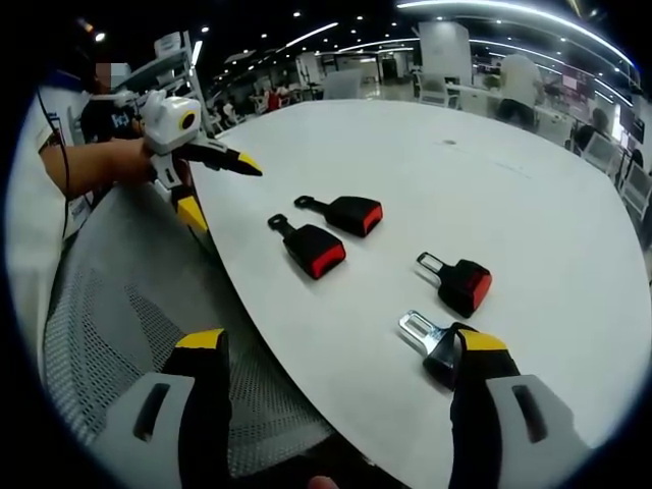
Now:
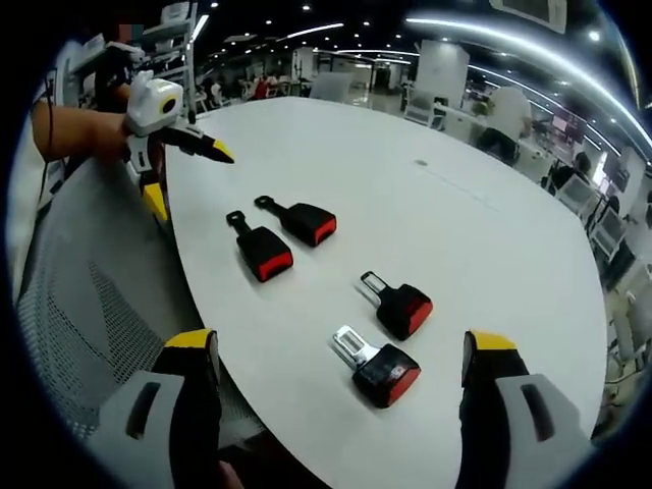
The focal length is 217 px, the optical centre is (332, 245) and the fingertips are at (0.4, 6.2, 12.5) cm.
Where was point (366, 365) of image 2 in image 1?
[435, 349]
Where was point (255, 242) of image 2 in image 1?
[302, 241]
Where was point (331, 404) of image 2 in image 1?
[400, 396]
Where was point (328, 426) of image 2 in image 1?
[402, 419]
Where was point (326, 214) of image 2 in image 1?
[371, 202]
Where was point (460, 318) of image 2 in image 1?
[519, 286]
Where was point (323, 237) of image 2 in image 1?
[371, 226]
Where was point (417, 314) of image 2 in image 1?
[478, 288]
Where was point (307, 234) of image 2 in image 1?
[354, 226]
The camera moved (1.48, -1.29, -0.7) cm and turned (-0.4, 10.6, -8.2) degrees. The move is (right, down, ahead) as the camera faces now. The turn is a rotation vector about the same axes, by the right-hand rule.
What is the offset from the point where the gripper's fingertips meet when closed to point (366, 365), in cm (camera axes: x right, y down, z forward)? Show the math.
Same point in image 1: (435, 349)
Lens distortion: too large to triangulate
Depth ≈ 17.3 cm
Right of the camera ≈ 3.1 cm
Down from the camera ≈ 10.9 cm
From the fingertips = (right, down, depth) − fingertips = (3.1, 10.9, 17.3) − (0.4, 6.2, 12.5) = (2.7, 4.7, 4.8) cm
Between the fingers? no
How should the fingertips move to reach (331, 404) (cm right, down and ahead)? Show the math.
Same point in image 1: (400, 396)
Lens distortion: too large to triangulate
Depth ≈ 15.8 cm
Right of the camera ≈ 0.0 cm
Down from the camera ≈ 14.5 cm
From the fingertips = (right, down, depth) − fingertips = (0.0, 14.5, 15.8) − (0.4, 6.2, 12.5) = (-0.4, 8.3, 3.3) cm
Between the fingers? no
